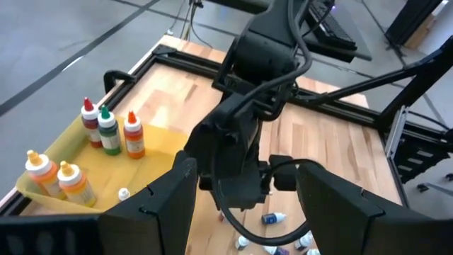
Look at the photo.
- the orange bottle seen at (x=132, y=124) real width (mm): 31
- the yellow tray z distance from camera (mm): 445
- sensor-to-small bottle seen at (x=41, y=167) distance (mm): 318
